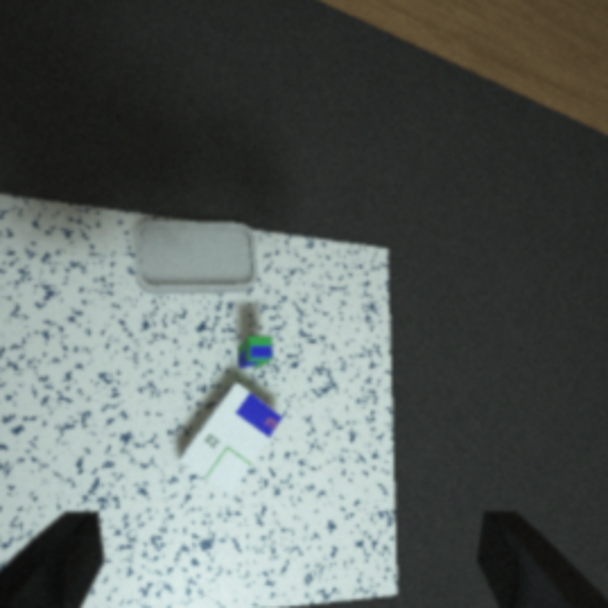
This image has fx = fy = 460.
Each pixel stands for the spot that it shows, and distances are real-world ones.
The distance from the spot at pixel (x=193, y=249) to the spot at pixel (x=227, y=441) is 16.6 centimeters.
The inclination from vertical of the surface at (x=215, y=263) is 90°.
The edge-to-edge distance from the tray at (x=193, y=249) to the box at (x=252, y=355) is 4.8 centimeters.
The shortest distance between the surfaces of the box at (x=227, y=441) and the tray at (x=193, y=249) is 8.0 centimeters.
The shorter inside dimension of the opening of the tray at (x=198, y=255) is 5.2 centimeters.
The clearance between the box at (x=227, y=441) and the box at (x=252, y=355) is 1.5 centimeters.
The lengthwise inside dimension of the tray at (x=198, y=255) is 9.3 centimeters.
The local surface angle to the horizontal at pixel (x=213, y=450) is 0°.
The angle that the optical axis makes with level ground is 67°.
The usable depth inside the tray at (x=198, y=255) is 0.8 centimeters.
